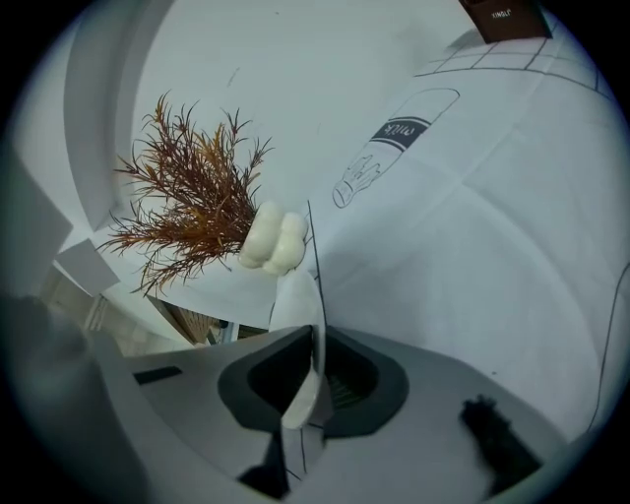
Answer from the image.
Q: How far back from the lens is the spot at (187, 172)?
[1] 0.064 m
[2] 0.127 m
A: 2
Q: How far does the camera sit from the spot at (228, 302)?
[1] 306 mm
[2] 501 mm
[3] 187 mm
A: 2
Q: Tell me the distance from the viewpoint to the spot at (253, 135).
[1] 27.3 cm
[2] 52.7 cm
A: 1
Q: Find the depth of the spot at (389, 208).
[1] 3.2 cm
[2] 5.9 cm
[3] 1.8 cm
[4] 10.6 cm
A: 4
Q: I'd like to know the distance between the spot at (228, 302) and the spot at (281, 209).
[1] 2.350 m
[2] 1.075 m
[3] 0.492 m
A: 3
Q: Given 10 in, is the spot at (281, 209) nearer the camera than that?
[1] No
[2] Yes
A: 2
